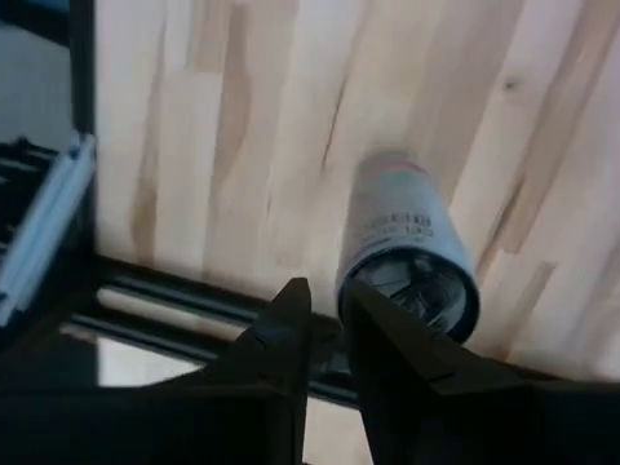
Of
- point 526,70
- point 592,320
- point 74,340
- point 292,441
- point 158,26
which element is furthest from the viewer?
point 74,340

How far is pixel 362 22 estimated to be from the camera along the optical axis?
26.3cm

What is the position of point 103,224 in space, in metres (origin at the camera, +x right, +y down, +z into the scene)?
(-0.178, -0.007, 0.353)

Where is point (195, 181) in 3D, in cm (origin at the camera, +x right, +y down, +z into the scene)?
(-9.0, -4.0, 32.4)

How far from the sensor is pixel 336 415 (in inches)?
15.17

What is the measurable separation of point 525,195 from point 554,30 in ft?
0.34

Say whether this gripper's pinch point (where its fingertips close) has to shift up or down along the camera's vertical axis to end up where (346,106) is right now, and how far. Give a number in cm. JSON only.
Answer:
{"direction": "up", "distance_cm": 10.3}

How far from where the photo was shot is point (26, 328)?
27.8cm

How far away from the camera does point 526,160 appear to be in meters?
0.28

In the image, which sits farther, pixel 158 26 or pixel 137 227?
pixel 137 227

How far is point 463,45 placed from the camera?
260mm

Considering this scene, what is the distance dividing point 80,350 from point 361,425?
10.99 inches

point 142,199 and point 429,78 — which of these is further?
point 142,199

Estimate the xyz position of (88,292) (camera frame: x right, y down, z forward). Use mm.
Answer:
(-184, 50, 340)

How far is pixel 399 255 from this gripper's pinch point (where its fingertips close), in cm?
5.5

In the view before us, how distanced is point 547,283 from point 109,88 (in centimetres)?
35.6

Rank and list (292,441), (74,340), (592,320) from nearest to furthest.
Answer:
(292,441) < (592,320) < (74,340)

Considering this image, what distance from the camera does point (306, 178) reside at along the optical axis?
310 millimetres

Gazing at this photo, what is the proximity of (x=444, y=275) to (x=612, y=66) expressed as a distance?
0.653 ft

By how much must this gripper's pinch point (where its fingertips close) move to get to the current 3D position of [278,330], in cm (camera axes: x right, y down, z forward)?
(-1.2, 0.0, -3.5)

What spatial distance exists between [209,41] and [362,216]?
0.579ft

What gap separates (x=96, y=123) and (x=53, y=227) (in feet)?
0.28

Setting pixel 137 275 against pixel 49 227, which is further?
pixel 137 275

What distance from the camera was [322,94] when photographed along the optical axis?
284mm

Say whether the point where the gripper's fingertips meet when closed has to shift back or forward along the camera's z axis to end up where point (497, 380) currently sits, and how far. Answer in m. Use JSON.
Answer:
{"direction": "back", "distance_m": 0.050}

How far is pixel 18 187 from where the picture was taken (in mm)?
414

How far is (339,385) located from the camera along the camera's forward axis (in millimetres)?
358
